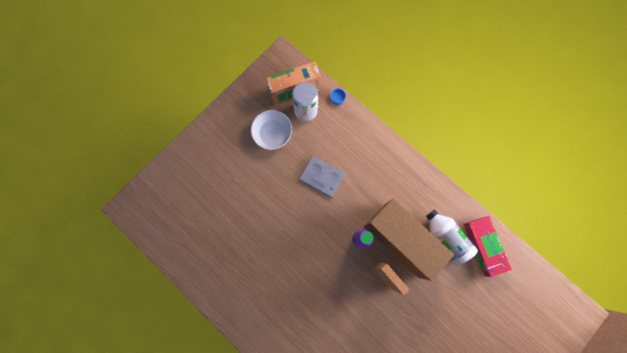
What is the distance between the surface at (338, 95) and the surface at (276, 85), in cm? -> 19.0cm
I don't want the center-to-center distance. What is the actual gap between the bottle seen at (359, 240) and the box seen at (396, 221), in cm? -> 1.1cm
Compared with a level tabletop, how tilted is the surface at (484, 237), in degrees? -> 0°
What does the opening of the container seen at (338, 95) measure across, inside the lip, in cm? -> 4.1cm
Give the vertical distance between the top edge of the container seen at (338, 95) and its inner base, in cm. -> 2.0cm
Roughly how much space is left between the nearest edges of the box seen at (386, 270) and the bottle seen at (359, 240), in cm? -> 5.1cm
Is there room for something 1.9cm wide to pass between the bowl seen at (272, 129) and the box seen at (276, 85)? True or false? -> true
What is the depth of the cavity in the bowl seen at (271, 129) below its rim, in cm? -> 2.8cm
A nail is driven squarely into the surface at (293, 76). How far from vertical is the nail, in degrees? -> 0°
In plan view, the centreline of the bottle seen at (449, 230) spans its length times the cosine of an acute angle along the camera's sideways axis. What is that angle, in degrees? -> 54°
